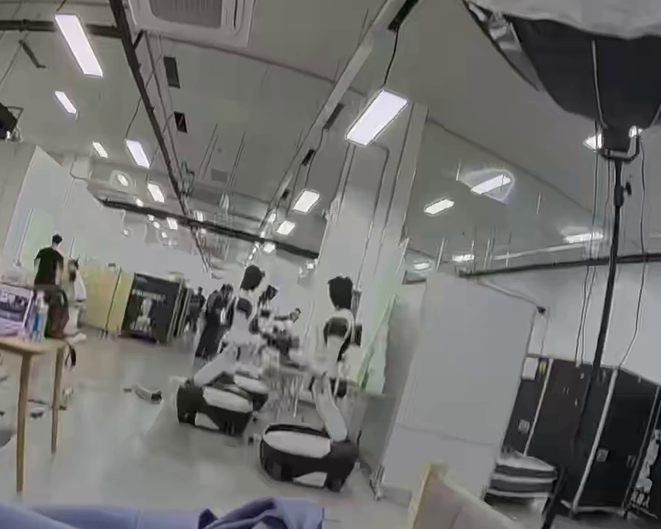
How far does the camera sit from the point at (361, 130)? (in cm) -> approximately 453.0 cm
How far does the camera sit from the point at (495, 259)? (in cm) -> approximately 817.2 cm
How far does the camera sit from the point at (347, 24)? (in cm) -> approximately 486.3 cm
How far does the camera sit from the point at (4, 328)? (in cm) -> approximately 152.7 cm
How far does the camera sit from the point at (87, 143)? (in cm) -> approximately 696.9 cm
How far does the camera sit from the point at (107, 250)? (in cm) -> approximately 698.3 cm
